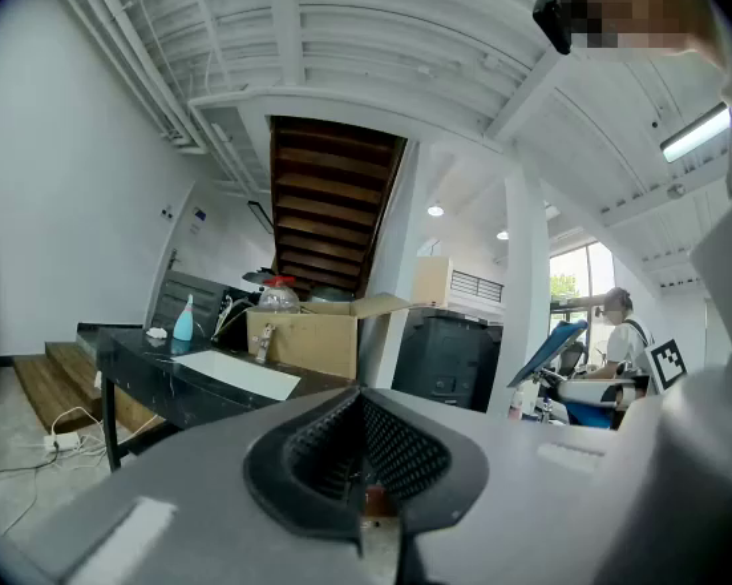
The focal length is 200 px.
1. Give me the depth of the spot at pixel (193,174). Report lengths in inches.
around 74.3 in
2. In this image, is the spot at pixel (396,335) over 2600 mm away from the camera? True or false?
false
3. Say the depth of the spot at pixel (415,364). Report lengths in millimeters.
around 1244 mm
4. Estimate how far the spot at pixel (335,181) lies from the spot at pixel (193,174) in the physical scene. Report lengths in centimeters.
around 196.2 cm
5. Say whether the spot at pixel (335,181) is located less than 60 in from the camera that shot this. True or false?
false
